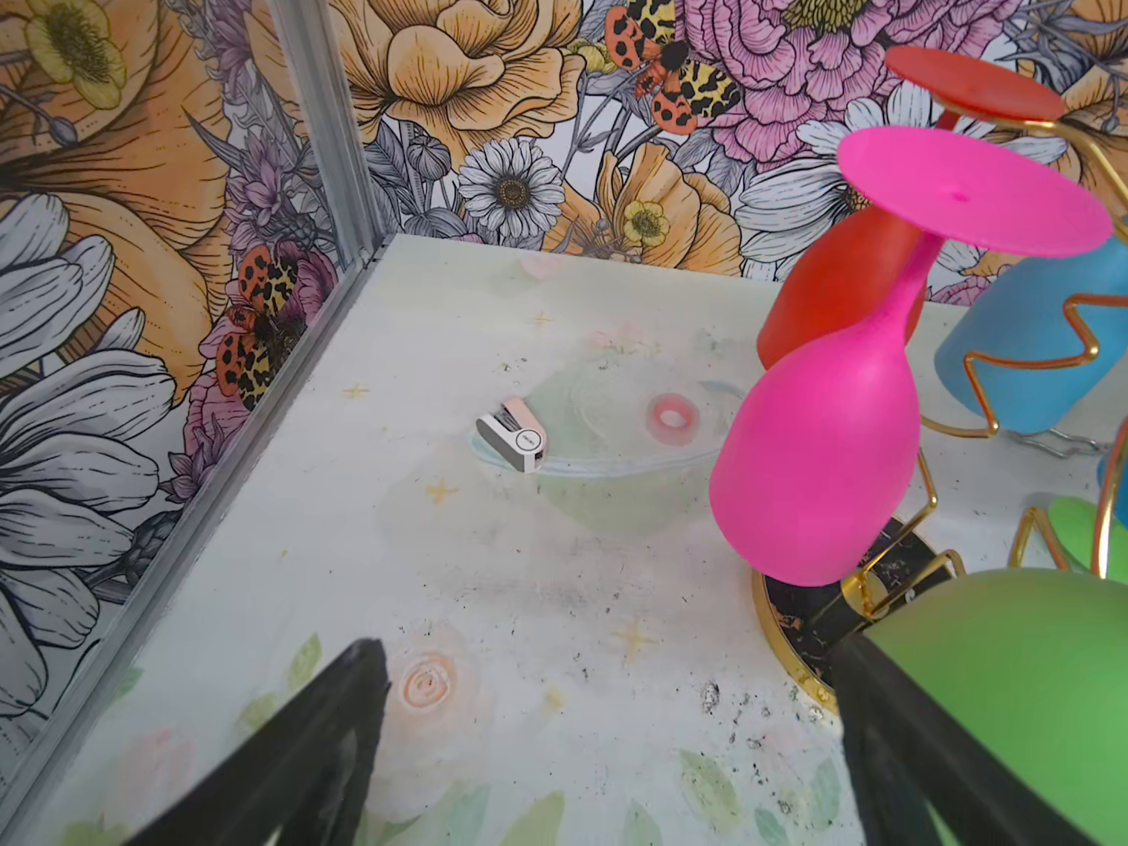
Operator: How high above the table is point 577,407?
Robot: 0.000m
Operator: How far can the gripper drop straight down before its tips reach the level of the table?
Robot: 0.263m
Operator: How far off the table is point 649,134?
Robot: 0.141m
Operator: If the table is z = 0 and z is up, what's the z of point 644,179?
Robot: 0.093m
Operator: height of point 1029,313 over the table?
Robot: 0.208m
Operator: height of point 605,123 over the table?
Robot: 0.146m
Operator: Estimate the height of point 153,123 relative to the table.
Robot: 0.193m
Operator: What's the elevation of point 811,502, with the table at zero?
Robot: 0.194m
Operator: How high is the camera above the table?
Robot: 0.366m
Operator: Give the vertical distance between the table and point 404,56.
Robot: 0.182m
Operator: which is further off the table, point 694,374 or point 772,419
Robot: point 772,419
